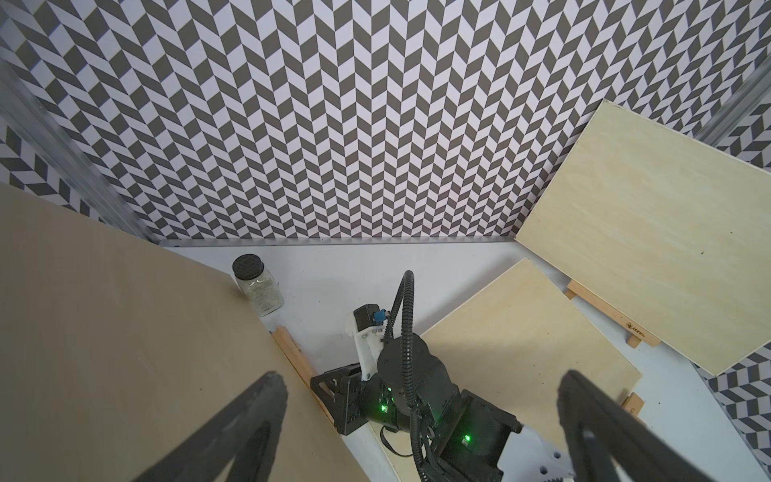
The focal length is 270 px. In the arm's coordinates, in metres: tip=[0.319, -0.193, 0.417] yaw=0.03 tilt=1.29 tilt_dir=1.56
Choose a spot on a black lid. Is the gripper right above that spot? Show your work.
Black lid: pixel (247, 265)
Going straight down, the gripper lands: below the picture
Offset right in the picture ≈ -0.217 m
Offset up in the picture ≈ 0.278 m
Picture right, in the arm's axes = (cos(yaw), sin(yaw)) = (cos(0.03), sin(0.03)) = (1.000, 0.030)
Picture up, in the arm's axes = (-sin(yaw), cos(yaw)) = (-0.030, 1.000)
Move = offset right × picture right + offset up × picture up = -0.217 × (1.000, 0.030) + 0.278 × (-0.030, 1.000) = (-0.225, 0.271) m
New position = tip + move = (0.319, -0.193) + (-0.225, 0.271) = (0.094, 0.078) m
Length of the move = √((-0.225)² + 0.271²) = 0.352 m
Lined up (within 0.02 m)? 0.352 ≥ 0.02, so no
